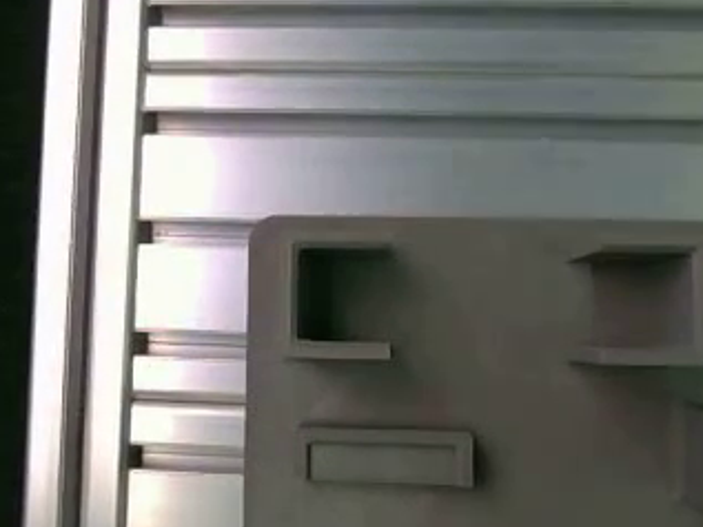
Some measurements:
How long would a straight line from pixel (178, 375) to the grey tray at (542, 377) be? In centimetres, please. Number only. 12.4
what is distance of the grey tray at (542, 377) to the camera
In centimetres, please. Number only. 29.8
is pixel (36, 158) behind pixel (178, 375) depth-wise yes
